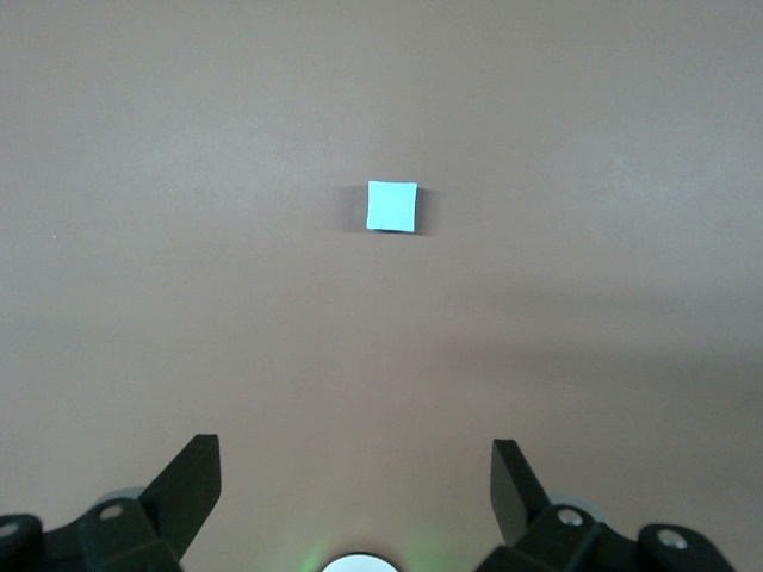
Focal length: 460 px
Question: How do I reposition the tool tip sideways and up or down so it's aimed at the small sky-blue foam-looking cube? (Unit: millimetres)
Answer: 16 right, 139 up

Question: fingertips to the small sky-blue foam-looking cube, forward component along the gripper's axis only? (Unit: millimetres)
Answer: 423

